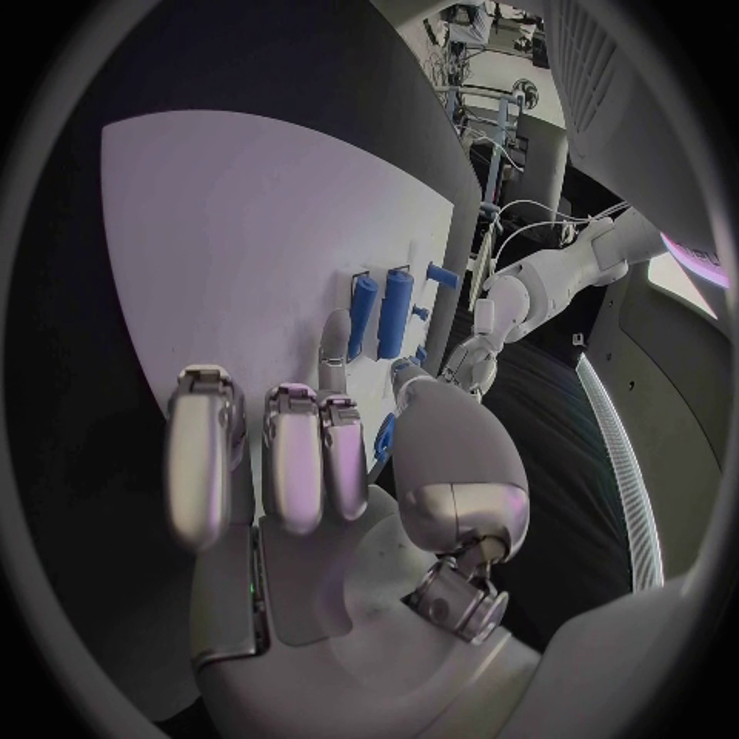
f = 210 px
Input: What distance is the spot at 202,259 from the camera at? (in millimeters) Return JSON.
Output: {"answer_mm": 62}
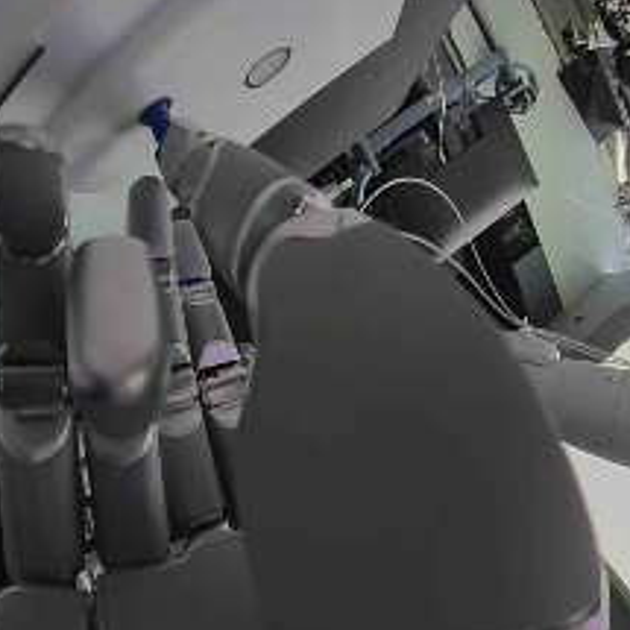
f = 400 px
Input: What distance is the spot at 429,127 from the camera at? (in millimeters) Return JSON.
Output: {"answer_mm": 1510}
